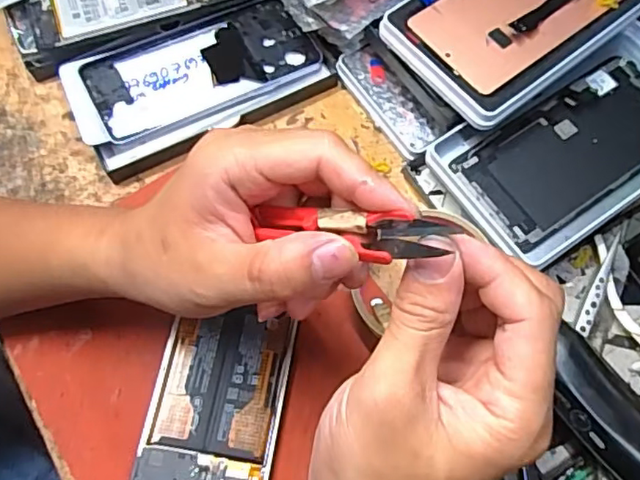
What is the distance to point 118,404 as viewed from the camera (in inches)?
13.62

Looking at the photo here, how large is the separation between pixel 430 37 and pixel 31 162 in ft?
0.93

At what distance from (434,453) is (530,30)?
0.28m

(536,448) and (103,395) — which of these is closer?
(536,448)

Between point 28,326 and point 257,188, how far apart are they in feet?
0.69

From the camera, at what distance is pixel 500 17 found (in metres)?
0.36

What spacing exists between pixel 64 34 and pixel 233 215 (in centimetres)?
27.1

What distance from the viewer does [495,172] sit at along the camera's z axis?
14.62 inches

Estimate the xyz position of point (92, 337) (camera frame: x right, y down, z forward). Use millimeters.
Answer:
(-137, 58, 360)

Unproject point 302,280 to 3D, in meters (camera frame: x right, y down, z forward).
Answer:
(-0.006, 0.015, 0.219)

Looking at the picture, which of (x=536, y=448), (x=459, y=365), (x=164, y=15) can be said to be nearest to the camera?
(x=536, y=448)

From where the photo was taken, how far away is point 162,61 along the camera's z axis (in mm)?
428

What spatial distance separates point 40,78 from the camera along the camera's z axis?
17.02 inches

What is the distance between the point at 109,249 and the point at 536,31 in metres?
0.29

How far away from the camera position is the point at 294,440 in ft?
1.11

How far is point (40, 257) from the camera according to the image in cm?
29.2

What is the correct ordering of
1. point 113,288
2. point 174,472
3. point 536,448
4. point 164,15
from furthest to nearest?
point 164,15 > point 174,472 > point 113,288 > point 536,448

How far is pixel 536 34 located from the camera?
36.3 centimetres

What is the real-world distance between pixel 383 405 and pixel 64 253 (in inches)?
6.77

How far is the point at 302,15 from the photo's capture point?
1.346 feet

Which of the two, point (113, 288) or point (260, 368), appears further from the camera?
point (260, 368)

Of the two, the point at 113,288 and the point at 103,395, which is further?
the point at 103,395

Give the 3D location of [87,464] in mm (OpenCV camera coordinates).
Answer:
(-129, 124, 335)
